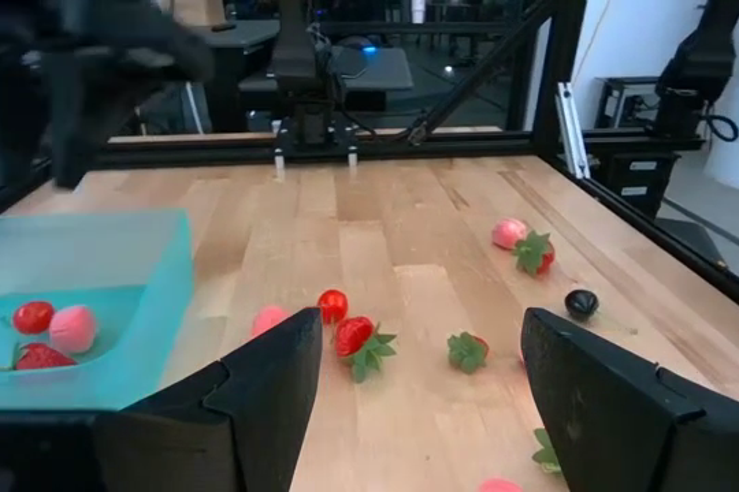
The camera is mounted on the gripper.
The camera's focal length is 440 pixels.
To centre the red strawberry @ (534, 250), which direction would be counterproductive to pan, right or left? left
In which direction, right or left, would the red fruit @ (32, 319) travel across the frame if it were taken away from the middle? left
Annotating this image, I draw a line starting at the gripper and ending at the red fruit @ (32, 319). Does it head right or left? left
If air were blown at the red strawberry @ (534, 250) from the photo's middle outward, which way would the red strawberry @ (534, 250) be pushed, left or right? right
